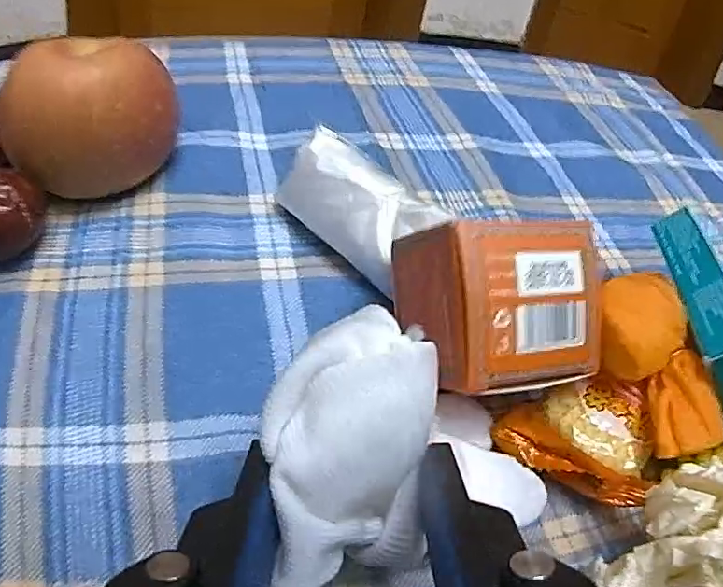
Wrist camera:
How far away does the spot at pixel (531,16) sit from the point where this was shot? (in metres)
1.562 metres

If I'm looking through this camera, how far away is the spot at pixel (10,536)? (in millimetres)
122 millimetres

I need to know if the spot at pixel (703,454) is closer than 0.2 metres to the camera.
yes

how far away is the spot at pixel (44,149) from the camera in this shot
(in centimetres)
18.1 centimetres

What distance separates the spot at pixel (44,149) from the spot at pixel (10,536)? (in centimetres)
13.2 centimetres

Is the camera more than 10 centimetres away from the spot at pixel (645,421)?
yes

